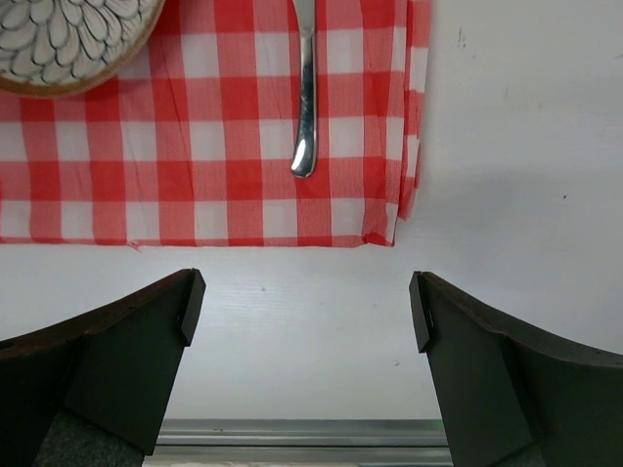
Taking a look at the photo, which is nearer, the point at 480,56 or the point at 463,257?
the point at 480,56

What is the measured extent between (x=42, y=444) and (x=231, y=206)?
0.827 ft

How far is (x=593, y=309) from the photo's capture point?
1.077 ft

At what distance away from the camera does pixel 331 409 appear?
0.370m

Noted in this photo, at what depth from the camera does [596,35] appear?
278 millimetres

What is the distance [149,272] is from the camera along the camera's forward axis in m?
0.347

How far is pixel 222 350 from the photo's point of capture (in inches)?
14.26

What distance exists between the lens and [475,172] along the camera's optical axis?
30.7 cm

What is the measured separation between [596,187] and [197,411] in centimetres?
41.4

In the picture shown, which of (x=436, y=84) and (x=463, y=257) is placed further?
(x=463, y=257)

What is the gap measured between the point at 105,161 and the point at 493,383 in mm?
324

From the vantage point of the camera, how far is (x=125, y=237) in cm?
32.1

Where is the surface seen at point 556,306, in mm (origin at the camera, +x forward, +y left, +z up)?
(330, -215, -64)

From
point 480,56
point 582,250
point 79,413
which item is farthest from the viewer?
point 582,250

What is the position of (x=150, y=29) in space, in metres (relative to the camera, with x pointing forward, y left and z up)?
(0.263, 0.111, 0.140)

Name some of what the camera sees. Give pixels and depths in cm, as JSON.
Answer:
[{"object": "silver utensil", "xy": [306, 107], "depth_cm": 29.9}]

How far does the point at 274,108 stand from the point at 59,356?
25.9 cm

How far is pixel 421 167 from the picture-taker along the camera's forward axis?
12.18 inches
